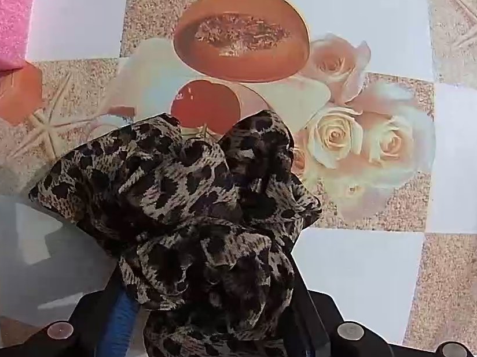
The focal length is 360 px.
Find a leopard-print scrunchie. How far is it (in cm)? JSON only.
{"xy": [193, 216], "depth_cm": 10.0}
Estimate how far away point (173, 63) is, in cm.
13.6
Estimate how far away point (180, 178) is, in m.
0.102
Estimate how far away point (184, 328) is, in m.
0.097
